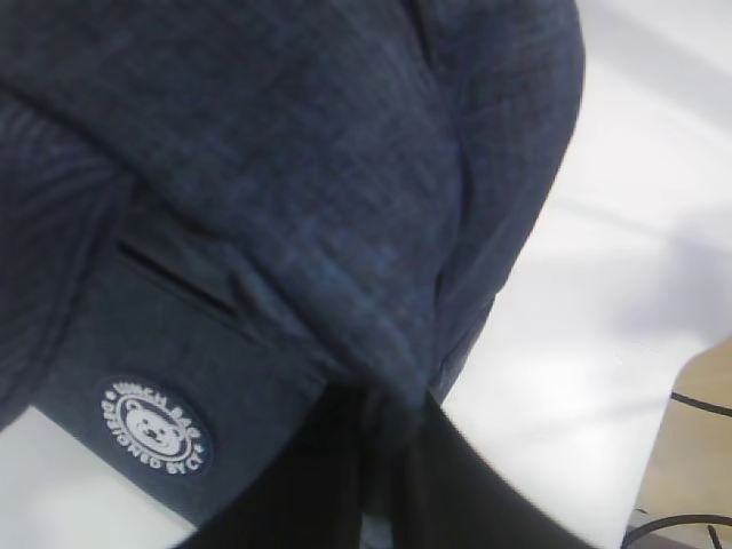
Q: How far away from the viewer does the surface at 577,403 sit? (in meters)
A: 0.278
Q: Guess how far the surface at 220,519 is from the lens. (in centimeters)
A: 6.6
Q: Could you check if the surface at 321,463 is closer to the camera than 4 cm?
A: no
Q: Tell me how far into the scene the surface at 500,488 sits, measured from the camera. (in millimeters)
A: 73
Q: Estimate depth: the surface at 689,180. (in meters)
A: 0.371
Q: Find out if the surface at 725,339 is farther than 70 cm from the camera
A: no
